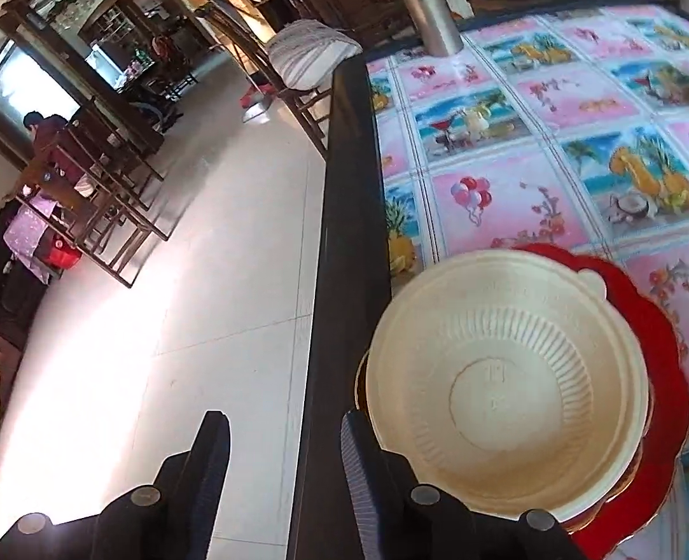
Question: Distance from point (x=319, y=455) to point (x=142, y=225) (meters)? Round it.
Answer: 2.59 m

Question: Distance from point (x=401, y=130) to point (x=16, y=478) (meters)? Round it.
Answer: 2.93 m

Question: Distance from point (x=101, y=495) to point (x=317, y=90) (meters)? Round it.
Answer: 2.07 m

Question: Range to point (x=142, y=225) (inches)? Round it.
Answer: 95 in

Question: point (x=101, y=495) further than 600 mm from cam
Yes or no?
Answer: yes

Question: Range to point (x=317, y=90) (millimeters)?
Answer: 1603 mm

